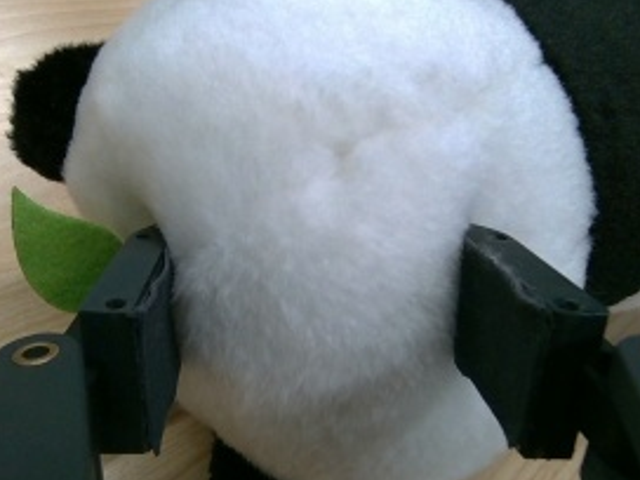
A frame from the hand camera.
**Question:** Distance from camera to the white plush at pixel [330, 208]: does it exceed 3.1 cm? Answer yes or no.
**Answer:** Yes

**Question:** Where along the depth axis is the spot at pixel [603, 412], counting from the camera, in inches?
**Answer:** I'd estimate 2.5 in.

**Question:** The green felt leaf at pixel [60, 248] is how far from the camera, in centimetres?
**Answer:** 9.5 cm from the camera.

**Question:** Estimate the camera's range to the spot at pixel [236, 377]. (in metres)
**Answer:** Approximately 0.080 m.

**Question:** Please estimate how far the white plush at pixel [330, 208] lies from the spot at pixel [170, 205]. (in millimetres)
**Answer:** Roughly 25 mm in a straight line.

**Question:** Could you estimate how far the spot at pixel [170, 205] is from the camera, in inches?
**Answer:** It's about 3.1 in away.

